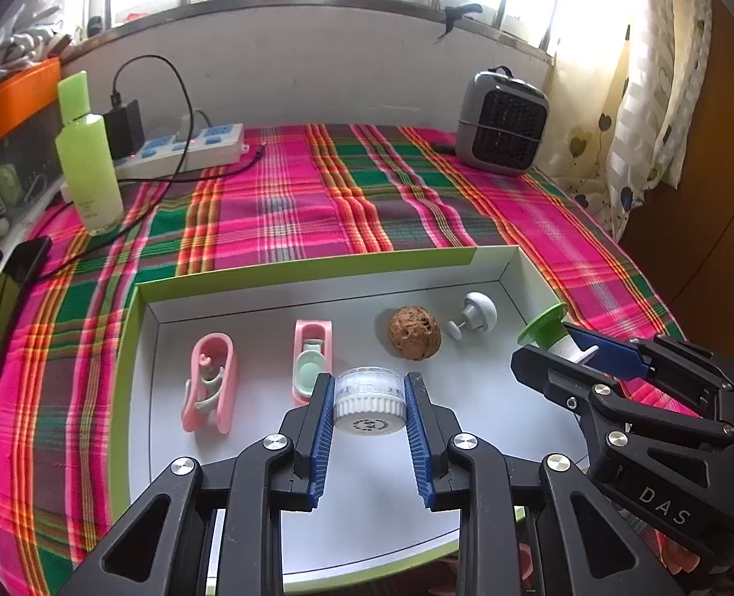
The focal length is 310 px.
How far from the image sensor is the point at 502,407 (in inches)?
6.06

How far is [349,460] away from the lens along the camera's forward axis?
0.421 ft

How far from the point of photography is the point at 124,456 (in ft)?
0.286

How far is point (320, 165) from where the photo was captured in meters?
0.310

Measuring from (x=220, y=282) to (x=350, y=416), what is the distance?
100 millimetres

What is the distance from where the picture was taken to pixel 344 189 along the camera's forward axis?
0.920 feet

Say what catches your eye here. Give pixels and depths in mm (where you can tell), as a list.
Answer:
- ribbed white cap (369, 403): 100 mm
- wrinkled brown walnut (414, 332): 152 mm
- green bottle (89, 163)
- white knob (474, 314): 174 mm

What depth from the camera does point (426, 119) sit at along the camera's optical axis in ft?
1.691

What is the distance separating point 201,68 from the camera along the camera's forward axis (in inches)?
13.23

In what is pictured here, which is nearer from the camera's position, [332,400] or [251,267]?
[332,400]

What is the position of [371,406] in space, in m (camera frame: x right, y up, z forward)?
(0.002, -0.036, 0.099)

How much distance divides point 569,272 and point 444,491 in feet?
0.850

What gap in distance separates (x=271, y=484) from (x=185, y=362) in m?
0.112

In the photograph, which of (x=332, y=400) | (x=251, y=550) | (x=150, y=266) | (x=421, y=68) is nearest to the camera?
(x=251, y=550)

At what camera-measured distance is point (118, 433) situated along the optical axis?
89 mm

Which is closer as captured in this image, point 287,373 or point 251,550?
point 251,550

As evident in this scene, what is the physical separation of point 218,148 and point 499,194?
0.321m

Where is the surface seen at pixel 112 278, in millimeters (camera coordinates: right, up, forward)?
(-193, 16, 176)
